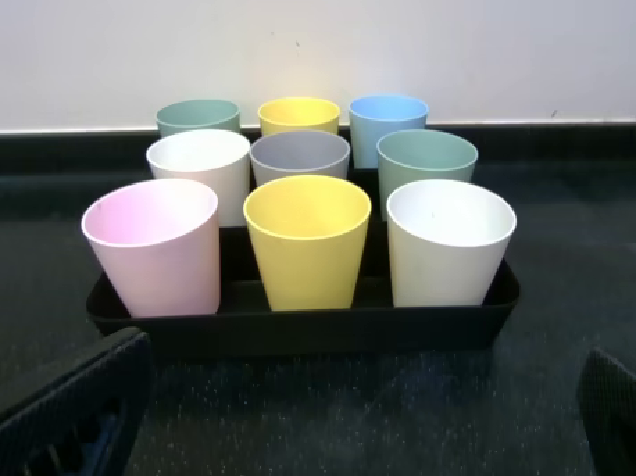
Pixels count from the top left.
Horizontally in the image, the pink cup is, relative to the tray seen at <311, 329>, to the left.
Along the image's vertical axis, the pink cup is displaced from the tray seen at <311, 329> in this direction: up.
